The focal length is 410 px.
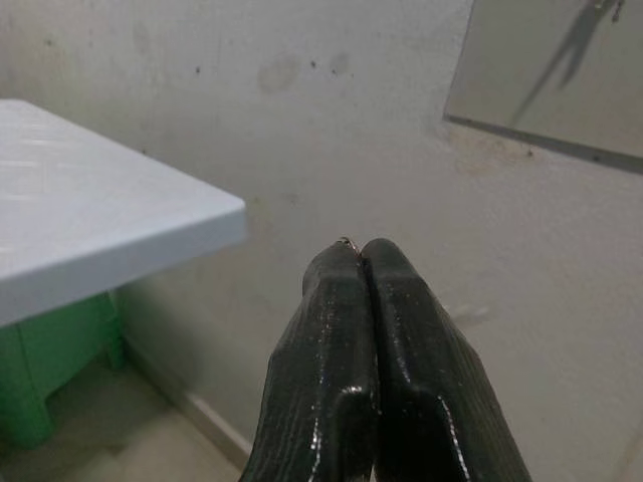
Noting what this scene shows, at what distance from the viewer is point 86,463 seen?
2.860 ft

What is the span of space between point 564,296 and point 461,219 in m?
0.12

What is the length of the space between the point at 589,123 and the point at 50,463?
1.11 meters

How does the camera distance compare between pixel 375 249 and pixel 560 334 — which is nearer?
pixel 375 249

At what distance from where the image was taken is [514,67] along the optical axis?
35.9 cm

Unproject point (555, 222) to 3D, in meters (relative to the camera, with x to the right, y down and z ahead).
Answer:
(0.219, -0.015, 0.377)

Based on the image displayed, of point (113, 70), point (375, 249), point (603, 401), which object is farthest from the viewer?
point (113, 70)

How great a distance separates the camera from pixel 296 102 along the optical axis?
1.747ft

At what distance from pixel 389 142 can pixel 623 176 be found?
22.3cm

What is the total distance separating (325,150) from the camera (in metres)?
0.53

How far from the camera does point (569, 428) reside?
423 millimetres

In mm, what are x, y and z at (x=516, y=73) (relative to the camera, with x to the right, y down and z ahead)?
(175, -146, 359)

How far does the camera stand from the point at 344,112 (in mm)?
492

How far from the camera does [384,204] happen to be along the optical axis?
0.49m

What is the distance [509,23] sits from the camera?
351 millimetres

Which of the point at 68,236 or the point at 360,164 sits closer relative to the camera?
the point at 68,236

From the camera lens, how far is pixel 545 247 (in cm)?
38.9

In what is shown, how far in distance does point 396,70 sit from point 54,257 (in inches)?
14.51

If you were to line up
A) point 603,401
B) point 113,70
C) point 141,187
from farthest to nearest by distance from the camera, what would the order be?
1. point 113,70
2. point 141,187
3. point 603,401

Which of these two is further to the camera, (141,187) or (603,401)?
(141,187)

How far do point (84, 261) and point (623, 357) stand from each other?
48.0cm

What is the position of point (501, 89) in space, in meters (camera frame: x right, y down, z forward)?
(0.167, -0.137, 0.372)
